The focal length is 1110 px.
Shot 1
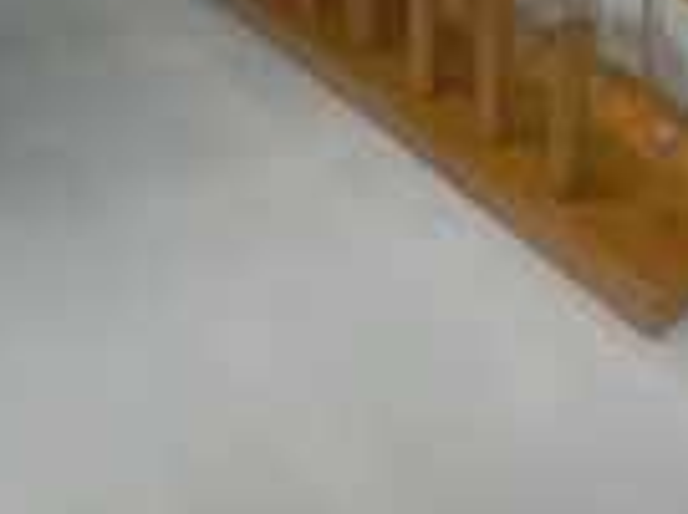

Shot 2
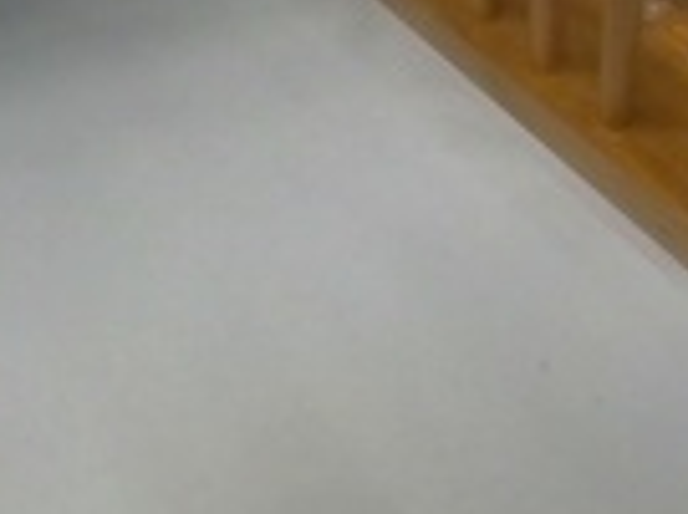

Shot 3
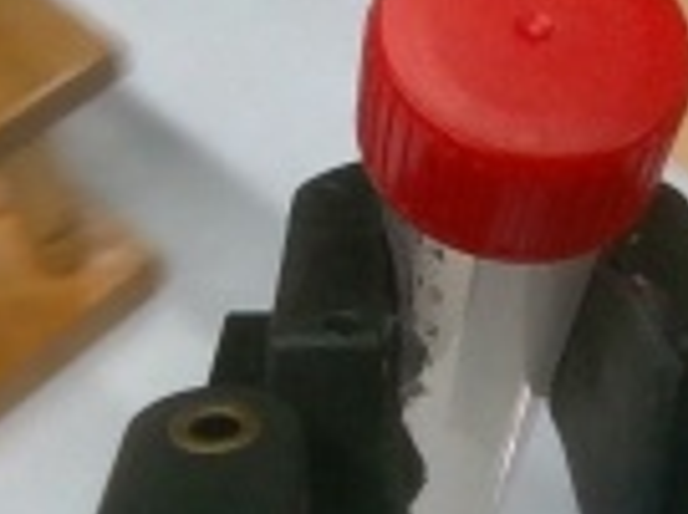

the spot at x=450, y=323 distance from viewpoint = 0.08m
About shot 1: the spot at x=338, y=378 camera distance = 0.29m
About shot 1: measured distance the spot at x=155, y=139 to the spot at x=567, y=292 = 0.14m
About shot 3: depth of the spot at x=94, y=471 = 0.25m
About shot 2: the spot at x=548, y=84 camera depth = 0.31m
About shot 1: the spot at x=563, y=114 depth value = 0.29m
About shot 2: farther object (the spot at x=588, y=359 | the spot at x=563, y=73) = The spot at x=563, y=73
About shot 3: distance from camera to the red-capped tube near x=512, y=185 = 0.06m
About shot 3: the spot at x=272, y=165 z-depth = 0.31m
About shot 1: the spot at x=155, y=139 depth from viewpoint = 0.36m
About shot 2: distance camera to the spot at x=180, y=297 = 0.29m
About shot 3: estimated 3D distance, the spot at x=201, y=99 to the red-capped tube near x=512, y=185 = 0.27m
